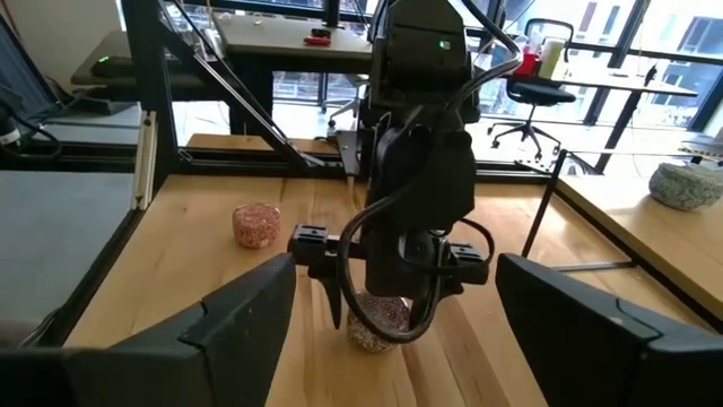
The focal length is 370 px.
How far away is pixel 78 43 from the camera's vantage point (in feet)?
9.179

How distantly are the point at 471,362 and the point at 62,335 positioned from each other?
39.6 cm

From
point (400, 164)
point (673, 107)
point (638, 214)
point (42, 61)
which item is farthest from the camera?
point (673, 107)

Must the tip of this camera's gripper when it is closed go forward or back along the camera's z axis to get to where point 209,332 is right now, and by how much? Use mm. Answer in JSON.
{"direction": "back", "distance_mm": 48}

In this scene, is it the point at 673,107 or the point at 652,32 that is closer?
the point at 652,32

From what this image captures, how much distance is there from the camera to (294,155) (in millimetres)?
637

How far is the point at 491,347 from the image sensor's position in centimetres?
39.0

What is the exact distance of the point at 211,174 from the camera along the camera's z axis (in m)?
0.629

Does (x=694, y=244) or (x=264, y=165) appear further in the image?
(x=264, y=165)

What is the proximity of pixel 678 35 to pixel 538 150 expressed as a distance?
2245 millimetres

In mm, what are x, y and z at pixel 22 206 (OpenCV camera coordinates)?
(-1679, 14, 1754)

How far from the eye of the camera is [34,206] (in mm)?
1755

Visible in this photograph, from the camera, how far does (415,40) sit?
0.925 ft

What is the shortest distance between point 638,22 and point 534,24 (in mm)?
1232

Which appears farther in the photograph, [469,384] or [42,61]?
[42,61]

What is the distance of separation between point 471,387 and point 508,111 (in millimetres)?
3776

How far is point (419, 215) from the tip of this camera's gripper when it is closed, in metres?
0.131

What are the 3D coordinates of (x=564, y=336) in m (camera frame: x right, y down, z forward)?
(0.041, 0.028, 0.076)

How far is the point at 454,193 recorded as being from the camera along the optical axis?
0.770 feet

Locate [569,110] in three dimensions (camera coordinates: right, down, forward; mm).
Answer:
(2065, -957, 3734)

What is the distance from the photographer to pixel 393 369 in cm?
35.5

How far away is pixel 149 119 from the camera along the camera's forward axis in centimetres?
55.6

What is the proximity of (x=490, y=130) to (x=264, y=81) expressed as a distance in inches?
118.62

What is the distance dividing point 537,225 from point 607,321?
0.457m

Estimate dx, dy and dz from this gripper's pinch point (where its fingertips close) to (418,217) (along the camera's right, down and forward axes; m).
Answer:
(0.022, -0.009, 0.129)

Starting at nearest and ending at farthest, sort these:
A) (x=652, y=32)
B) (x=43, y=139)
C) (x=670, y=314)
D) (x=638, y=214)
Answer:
1. (x=638, y=214)
2. (x=670, y=314)
3. (x=43, y=139)
4. (x=652, y=32)

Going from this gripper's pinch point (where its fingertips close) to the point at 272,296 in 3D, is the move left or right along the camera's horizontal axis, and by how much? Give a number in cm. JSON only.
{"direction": "left", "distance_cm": 3.3}
